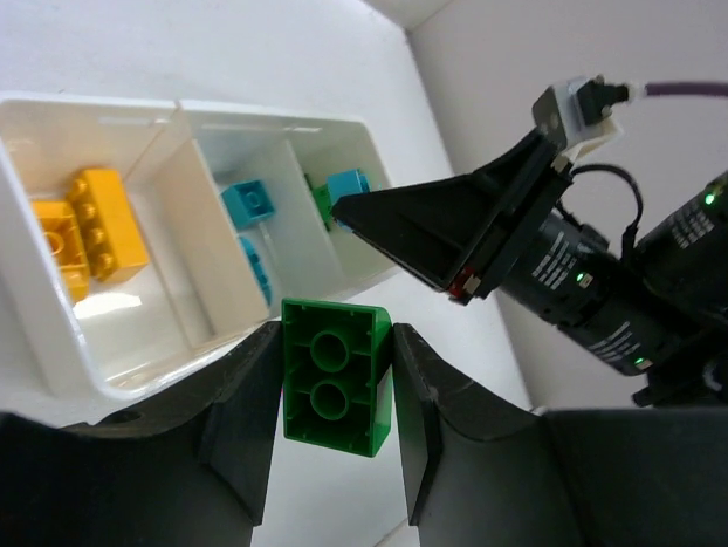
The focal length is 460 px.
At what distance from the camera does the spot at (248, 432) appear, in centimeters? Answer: About 9.2 cm.
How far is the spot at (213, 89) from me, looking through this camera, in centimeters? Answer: About 41.8 cm.
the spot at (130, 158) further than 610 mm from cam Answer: Nope.
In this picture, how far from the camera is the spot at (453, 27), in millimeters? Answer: About 825 mm.
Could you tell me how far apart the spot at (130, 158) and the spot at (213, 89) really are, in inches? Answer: About 6.4 in.
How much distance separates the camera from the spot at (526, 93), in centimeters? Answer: About 74.9 cm.
